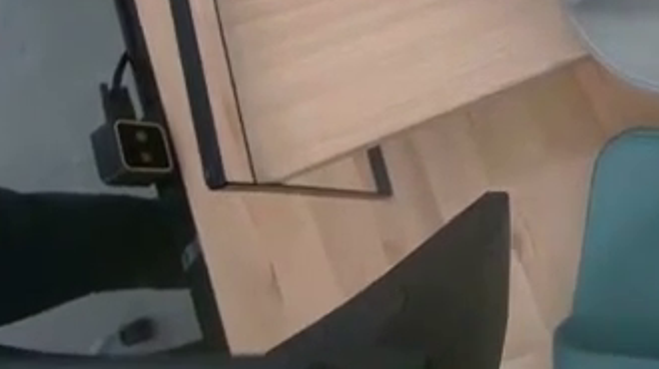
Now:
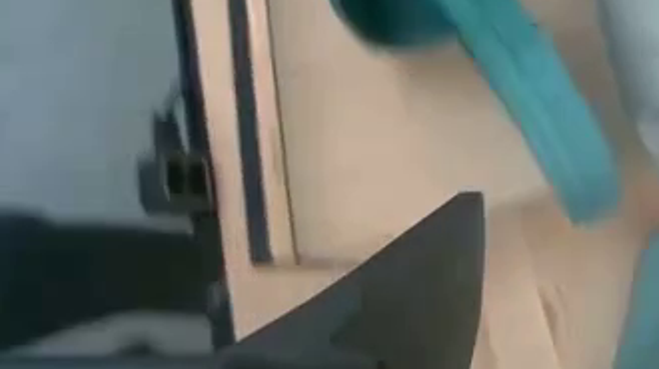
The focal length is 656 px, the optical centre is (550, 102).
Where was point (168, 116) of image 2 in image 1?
[117, 88]
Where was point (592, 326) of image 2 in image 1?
[557, 239]
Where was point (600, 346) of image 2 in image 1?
[566, 257]
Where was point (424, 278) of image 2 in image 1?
on the gripper
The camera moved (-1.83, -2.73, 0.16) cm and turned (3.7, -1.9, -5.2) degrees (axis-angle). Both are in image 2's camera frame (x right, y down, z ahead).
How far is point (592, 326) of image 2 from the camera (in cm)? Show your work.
Match in image 1: (557, 239)
Lens distortion: small
With the camera's turn undone = (557, 239) rotated by (-3.7, 1.9, 5.2) degrees = (564, 285)
Parallax in y = 285 - 326 = -41 px
Pixels from centre = 285 - 102 = 183 px
Depth = (focal length * move down - pixels from centre * move ahead) / parallax = (656 * (-2.73) - 183 * 0.16) / (-41) = (-1790.88 - 29.28) / (-41) = -1820.16 / (-41) = 44.4 cm
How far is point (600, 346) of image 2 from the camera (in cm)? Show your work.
Match in image 1: (566, 257)
Lens distortion: small
With the camera's turn undone = (566, 257) rotated by (-3.7, 1.9, 5.2) degrees = (572, 304)
Parallax in y = 304 - 346 = -42 px
Pixels from centre = 304 - 102 = 202 px
Depth = (focal length * move down - pixels from centre * move ahead) / parallax = (656 * (-2.73) - 202 * 0.16) / (-42) = (-1790.88 - 32.32) / (-42) = -1823.2 / (-42) = 43.4 cm
